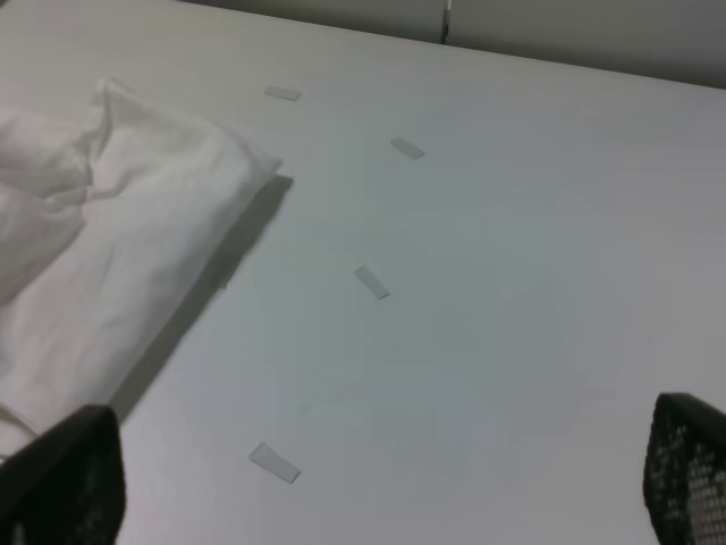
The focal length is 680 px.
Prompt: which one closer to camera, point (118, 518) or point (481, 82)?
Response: point (118, 518)

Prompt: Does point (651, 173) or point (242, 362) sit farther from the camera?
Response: point (651, 173)

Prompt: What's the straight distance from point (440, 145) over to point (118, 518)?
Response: 465 millimeters

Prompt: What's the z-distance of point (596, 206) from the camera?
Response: 502 millimeters

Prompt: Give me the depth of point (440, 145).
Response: 547 millimeters

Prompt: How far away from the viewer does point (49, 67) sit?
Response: 611 millimeters

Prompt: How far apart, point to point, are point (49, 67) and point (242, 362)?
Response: 372 millimeters

